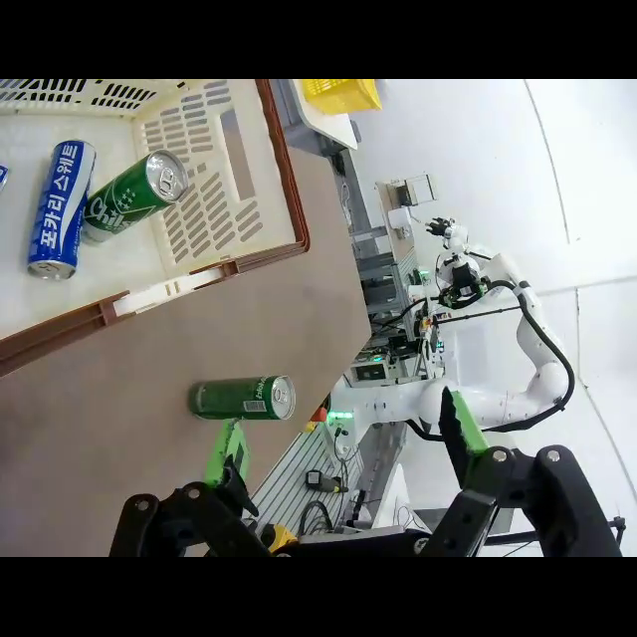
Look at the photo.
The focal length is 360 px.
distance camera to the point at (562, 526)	6.9 centimetres
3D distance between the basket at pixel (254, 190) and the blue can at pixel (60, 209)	19.6 centimetres
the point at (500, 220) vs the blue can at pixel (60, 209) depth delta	315.3 centimetres
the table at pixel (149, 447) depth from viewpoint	37.1 centimetres
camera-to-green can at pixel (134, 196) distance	26.8 centimetres
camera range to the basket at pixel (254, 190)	35.4 centimetres
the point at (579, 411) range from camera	306.1 centimetres
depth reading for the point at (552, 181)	298.1 centimetres
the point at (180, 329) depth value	44.8 centimetres
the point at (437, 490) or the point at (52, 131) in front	the point at (52, 131)
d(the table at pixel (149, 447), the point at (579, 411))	407.2 centimetres
